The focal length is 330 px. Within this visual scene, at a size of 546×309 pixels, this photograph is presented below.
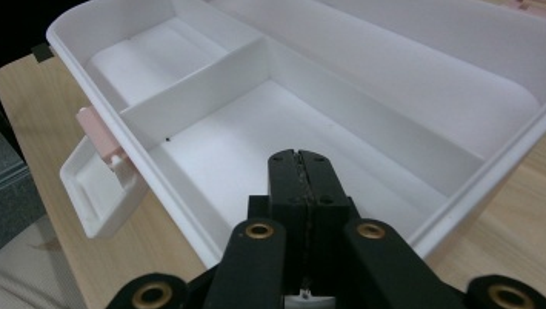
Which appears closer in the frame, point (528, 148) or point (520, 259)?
point (528, 148)

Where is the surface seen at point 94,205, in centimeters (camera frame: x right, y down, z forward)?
(-7.3, 2.1, 13.4)

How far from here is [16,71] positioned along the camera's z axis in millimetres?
404

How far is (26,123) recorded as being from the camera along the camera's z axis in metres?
0.337

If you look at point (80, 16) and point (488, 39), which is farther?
point (80, 16)

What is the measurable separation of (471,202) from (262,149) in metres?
0.079

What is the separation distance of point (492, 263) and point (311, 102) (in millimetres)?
156

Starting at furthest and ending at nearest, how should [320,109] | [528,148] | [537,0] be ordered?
[537,0], [320,109], [528,148]

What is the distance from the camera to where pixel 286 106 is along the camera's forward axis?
0.515ft

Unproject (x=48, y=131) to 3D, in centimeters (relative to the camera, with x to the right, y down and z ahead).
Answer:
(-22.3, -2.3, 32.5)

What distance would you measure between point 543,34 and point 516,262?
138 mm

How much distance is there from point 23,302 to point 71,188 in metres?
0.218

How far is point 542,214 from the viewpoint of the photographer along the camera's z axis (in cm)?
22.1

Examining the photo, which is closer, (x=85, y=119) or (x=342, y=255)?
(x=342, y=255)

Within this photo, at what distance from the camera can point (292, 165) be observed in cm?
9.5

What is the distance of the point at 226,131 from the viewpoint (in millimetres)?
150

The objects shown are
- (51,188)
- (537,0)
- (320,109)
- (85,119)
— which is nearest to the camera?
(85,119)

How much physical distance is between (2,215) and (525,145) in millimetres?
1311

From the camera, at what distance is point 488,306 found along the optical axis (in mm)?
53

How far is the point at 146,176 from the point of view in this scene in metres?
0.103

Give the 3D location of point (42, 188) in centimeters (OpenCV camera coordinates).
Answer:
(-19.6, 2.9, 27.8)

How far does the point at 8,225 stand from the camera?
99.0 centimetres

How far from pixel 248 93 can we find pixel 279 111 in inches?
0.81
